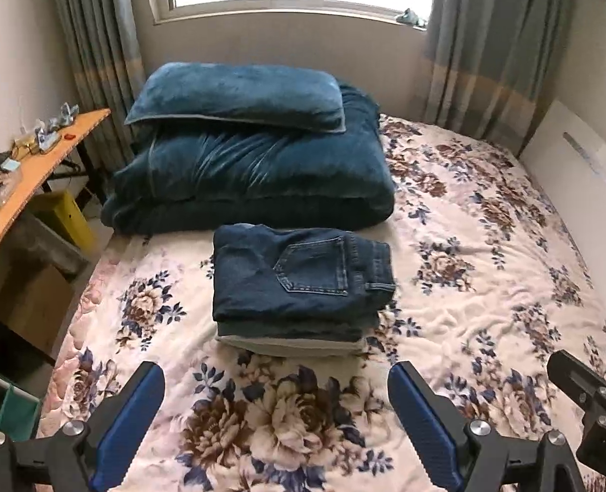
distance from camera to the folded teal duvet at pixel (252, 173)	868 millimetres
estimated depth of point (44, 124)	1056 millimetres
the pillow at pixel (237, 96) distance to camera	893 millimetres
